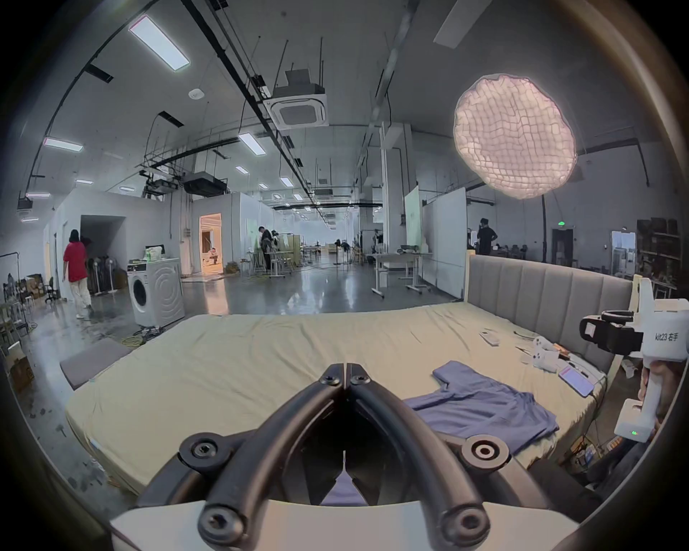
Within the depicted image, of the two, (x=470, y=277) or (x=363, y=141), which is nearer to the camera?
(x=470, y=277)

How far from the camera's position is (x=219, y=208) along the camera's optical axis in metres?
6.335

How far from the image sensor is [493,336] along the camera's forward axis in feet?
2.567

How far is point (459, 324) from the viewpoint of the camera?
0.976 meters

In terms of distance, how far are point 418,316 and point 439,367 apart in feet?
1.855

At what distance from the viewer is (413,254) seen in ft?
11.630

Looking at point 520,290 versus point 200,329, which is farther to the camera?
point 200,329

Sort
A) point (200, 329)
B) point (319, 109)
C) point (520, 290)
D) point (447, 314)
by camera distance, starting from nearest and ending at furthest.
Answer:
point (520, 290) < point (200, 329) < point (447, 314) < point (319, 109)

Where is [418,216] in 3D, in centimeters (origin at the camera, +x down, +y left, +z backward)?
(-127.1, -156.0, -403.8)

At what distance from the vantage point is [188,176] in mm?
4896

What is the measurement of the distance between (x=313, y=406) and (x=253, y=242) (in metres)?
7.933

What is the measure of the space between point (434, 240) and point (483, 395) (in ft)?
12.661

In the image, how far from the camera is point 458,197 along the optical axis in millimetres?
2735

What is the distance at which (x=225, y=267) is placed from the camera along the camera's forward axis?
6445 millimetres

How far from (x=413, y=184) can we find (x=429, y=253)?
3.321 metres

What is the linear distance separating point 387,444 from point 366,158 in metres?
8.261

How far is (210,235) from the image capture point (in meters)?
6.570

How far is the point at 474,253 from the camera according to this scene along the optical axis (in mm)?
1260

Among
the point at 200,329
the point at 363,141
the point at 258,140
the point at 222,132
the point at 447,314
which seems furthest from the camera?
the point at 363,141

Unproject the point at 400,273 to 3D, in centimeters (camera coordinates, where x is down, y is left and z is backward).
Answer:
(-7.2, -158.0, -566.1)

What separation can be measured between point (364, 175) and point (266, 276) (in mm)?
5213

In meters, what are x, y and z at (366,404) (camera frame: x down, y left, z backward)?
(0.052, -0.009, -0.073)

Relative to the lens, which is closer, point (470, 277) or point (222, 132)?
point (470, 277)
